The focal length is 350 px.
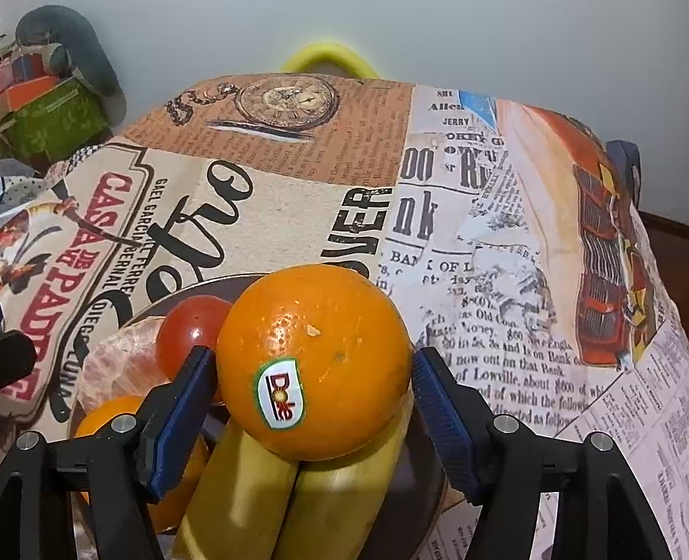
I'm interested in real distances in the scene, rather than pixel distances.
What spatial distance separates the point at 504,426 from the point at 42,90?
5.066 feet

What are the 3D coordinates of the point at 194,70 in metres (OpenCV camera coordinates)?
(-0.535, -0.766, 1.043)

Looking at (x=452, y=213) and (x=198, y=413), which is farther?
(x=452, y=213)

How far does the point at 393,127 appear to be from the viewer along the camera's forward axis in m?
0.369

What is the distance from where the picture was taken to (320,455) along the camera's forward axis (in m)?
0.099

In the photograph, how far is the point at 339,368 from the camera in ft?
0.312

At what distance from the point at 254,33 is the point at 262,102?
0.833 m

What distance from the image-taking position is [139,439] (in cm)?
6.7

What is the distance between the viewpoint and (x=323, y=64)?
0.988 metres

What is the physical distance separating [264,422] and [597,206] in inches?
14.01

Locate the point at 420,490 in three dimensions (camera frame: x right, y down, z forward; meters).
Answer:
(0.036, 0.093, 0.135)

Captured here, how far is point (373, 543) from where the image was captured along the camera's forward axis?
122 millimetres

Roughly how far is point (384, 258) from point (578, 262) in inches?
6.13

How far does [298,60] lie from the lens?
98.2 cm

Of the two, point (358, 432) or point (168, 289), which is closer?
point (358, 432)

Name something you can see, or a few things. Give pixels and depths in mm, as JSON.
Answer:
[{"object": "stickered orange", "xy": [317, 357], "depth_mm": 94}, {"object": "tablecloth", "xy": [523, 254], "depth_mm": 235}]

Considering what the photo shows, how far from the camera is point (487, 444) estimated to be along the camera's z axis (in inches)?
2.82

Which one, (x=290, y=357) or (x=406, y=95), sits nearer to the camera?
(x=290, y=357)
